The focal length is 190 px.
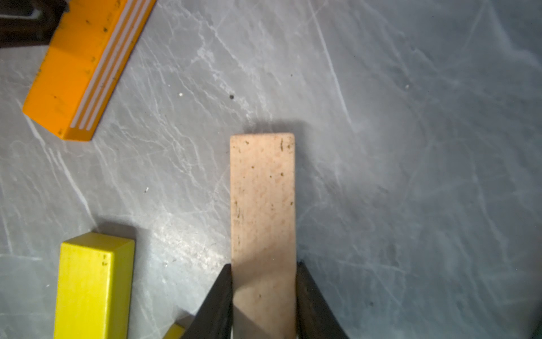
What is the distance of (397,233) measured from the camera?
9.3 cm

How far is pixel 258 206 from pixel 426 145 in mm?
85

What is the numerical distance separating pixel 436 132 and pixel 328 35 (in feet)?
0.224

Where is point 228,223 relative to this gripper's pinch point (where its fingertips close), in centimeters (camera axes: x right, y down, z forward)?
(-2.0, -2.2, 0.6)

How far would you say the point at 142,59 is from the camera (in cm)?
10.4

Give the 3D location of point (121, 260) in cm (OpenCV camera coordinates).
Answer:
(-7.4, 4.6, 9.8)

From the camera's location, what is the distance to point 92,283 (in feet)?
0.307

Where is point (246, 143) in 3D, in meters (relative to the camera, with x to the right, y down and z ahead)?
(-0.008, -0.009, 0.083)

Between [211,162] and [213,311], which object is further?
[211,162]

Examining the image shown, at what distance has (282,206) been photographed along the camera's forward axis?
0.083 meters

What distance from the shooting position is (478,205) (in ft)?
0.294

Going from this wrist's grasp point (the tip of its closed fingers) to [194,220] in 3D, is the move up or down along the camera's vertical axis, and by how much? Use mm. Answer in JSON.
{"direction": "up", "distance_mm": 23}

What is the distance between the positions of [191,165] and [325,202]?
0.073 metres

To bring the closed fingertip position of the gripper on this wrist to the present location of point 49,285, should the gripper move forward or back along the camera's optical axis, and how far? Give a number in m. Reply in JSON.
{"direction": "forward", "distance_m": 0.018}

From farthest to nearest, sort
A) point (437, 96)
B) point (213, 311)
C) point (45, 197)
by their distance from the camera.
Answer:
1. point (45, 197)
2. point (437, 96)
3. point (213, 311)

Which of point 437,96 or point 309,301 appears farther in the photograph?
point 437,96

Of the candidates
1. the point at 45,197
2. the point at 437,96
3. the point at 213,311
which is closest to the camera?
the point at 213,311

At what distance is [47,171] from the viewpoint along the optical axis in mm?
112

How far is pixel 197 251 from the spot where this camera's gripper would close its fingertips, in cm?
3.9

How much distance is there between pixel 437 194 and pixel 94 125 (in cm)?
18.1

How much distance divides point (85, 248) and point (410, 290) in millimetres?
161

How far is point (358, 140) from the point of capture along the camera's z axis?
9.5 cm

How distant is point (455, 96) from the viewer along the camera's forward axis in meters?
0.090

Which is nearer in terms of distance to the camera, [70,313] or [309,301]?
[309,301]

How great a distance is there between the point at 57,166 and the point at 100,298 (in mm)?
75

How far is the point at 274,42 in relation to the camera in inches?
3.82

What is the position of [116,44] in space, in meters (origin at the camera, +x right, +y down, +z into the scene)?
(-0.074, -0.056, 0.095)
